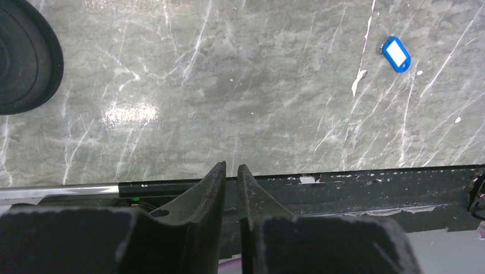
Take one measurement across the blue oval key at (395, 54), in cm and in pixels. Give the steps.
Actual size ≈ 2.3 cm
Edge pixels: (388, 60), (405, 49)
Size in pixels = √((405 − 388)² + (60 − 49)²) = 20 px
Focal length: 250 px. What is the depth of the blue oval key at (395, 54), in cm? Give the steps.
Distance = focal length × actual size / size in pixels = 250 × 2.3 / 20 = 28.8 cm
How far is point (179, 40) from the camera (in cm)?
23.8
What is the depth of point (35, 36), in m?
0.203
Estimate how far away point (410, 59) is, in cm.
29.0
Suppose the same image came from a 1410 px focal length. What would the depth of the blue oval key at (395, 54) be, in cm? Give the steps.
Distance = focal length × actual size / size in pixels = 1410 × 2.3 / 20 = 162.1 cm
